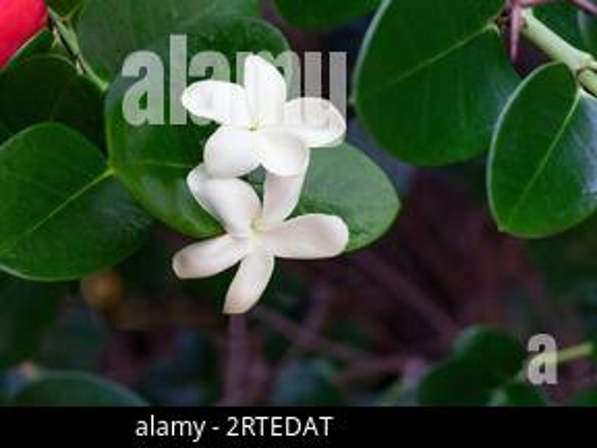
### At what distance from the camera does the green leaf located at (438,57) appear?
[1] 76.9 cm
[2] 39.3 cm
2

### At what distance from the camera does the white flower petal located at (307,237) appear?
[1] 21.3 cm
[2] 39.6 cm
2

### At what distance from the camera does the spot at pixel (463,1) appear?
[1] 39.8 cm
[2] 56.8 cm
1

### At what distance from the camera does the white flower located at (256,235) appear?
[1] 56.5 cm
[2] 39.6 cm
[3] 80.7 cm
2

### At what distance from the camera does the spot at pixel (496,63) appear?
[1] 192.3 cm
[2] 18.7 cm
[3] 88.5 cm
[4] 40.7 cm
4

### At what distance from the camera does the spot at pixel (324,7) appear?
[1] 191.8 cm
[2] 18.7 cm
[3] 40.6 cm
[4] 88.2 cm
3

